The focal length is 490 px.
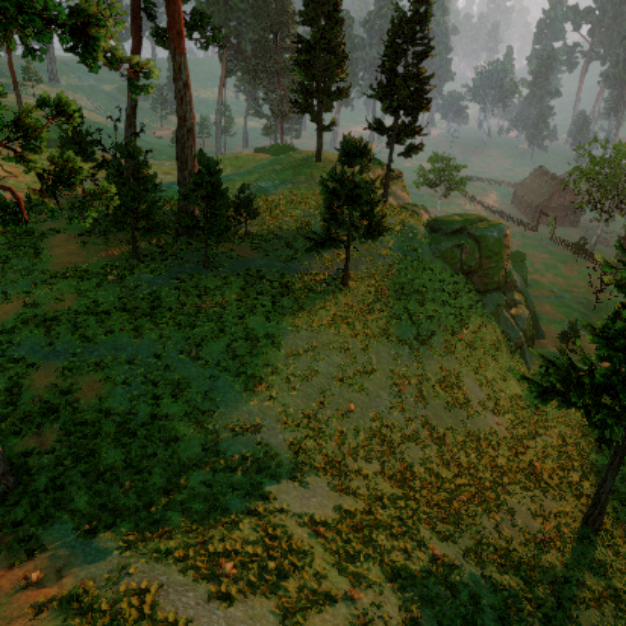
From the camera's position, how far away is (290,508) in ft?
54.5

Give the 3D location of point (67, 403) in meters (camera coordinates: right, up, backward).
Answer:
(-9.27, -3.39, -19.87)

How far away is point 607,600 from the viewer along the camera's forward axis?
1760 cm

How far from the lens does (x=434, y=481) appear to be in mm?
21081

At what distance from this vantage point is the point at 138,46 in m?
27.6

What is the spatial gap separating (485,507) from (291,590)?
1020 centimetres

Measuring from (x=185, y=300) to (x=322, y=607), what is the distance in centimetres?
1534

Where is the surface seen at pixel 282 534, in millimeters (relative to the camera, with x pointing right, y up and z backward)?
(-825, -6547, -15154)

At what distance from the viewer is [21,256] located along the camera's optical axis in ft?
86.4

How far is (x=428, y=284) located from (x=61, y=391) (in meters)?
21.2

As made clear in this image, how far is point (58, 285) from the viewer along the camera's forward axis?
2445 cm

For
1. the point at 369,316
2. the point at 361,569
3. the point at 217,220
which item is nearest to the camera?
the point at 361,569

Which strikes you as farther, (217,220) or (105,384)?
(217,220)

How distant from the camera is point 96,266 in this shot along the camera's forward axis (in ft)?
84.5

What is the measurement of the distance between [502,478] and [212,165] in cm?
2059

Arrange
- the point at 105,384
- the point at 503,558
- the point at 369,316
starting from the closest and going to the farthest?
1. the point at 503,558
2. the point at 105,384
3. the point at 369,316

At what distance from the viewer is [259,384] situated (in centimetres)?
2168

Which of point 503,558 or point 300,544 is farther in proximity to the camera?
point 503,558

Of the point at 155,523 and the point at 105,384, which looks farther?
the point at 105,384

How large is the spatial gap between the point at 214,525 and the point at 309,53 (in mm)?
34067

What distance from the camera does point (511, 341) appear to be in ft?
115

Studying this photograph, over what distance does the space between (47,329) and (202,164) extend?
10133mm

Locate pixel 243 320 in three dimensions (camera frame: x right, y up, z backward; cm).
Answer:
(-329, -29, -2413)
